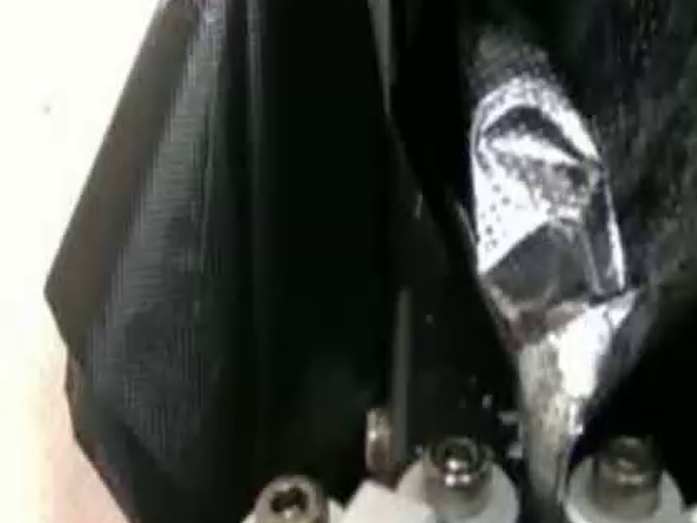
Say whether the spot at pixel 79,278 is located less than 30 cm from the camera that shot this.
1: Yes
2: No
1

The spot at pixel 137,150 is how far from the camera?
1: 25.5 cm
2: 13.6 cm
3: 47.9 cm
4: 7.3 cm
2

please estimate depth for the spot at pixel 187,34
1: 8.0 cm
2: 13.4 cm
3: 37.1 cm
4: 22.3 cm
2

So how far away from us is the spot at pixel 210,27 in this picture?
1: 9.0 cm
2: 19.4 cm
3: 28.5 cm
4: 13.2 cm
4

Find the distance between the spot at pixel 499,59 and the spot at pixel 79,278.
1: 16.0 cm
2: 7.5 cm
2

